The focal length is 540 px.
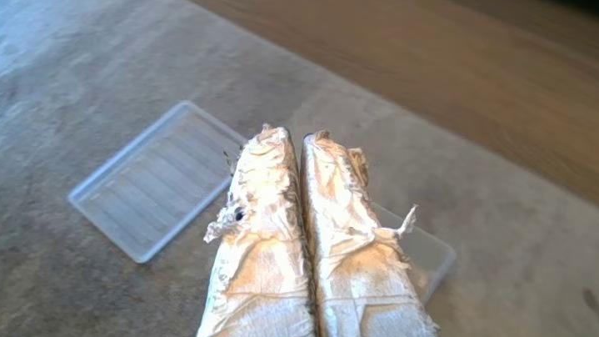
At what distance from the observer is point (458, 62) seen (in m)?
1.03

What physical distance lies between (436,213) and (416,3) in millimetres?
507

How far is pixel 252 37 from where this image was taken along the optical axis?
1052 mm

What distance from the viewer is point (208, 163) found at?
87.3 cm

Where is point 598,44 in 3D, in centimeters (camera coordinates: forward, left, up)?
(105.6, -55.8, 23.2)

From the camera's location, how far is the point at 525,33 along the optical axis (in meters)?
1.07

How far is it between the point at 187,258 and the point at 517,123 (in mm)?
598

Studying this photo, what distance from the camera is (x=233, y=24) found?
1075mm

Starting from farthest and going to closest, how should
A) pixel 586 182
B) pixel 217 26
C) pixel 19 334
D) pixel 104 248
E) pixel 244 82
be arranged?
pixel 217 26, pixel 244 82, pixel 586 182, pixel 104 248, pixel 19 334

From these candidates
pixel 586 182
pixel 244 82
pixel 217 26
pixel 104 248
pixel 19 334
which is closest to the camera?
pixel 19 334

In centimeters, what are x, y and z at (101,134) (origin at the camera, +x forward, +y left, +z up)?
(90.8, 35.1, 5.9)

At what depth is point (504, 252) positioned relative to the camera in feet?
2.60

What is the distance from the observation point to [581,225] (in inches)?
32.31

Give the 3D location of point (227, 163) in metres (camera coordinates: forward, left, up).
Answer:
(0.832, 0.117, 0.007)

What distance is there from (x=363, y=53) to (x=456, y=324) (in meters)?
0.54

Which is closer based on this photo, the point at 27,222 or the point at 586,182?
the point at 27,222

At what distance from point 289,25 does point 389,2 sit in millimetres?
217

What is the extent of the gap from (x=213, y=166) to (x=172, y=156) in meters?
0.07

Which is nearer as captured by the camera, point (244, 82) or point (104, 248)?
point (104, 248)

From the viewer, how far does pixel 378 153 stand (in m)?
0.89

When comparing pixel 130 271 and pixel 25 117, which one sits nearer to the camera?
pixel 130 271

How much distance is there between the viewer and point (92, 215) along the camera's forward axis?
808 millimetres

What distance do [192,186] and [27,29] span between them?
555 mm
